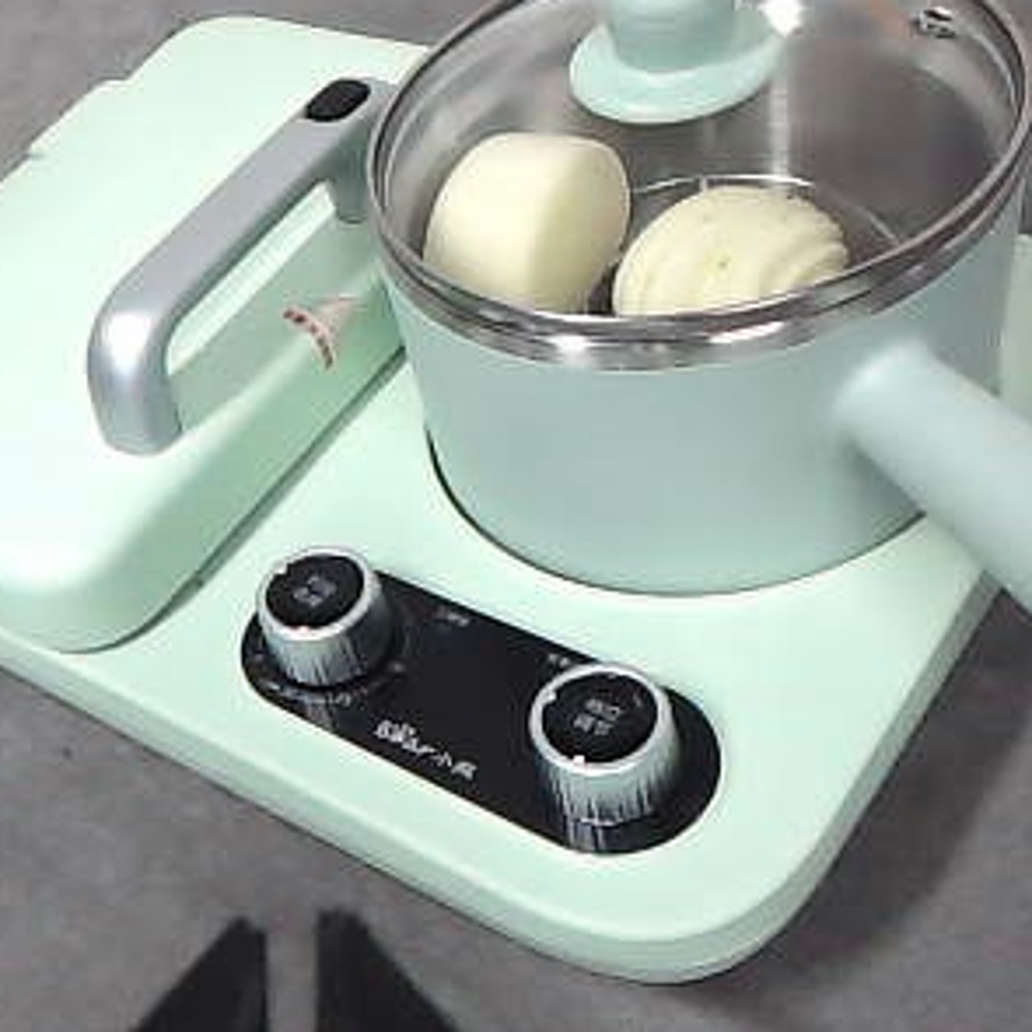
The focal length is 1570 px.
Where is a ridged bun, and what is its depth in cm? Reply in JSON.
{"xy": [736, 250], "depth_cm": 38.5}
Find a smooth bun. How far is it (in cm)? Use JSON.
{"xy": [526, 218], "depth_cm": 41.1}
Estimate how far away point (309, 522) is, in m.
0.452
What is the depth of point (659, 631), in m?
0.396
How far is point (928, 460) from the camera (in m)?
0.334
